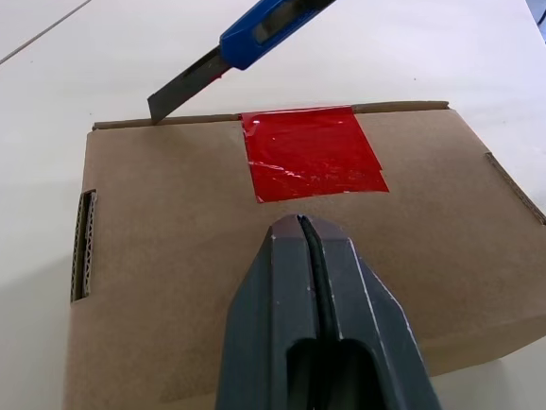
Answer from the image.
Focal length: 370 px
[request] Is the red tape @ (311, 152) at a shallower depth than pixel (299, 287)? Write 1 for yes and 0 for no.
[reply] 0
[request] Distance of the blue cutter @ (270, 19) from the lens? Reply in plain English.
[reply] From the lens, the blue cutter @ (270, 19) is about 12.0 centimeters away.
[request] Pixel (92, 314) is how far from the camera? Reply in plain English.
[reply] The distance between the lens and pixel (92, 314) is 8.9 centimeters.
[request] How far is the red tape @ (311, 152) away from pixel (532, 261)? Reply in plain English.
[reply] The straight-line distance between the red tape @ (311, 152) and pixel (532, 261) is 7.6 centimeters.
